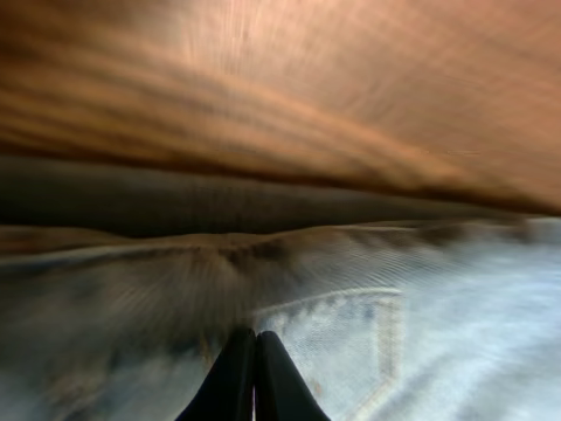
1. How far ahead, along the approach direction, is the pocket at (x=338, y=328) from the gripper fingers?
About 30 mm
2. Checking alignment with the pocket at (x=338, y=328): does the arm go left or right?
Right
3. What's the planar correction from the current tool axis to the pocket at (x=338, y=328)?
29 mm right; 23 mm down
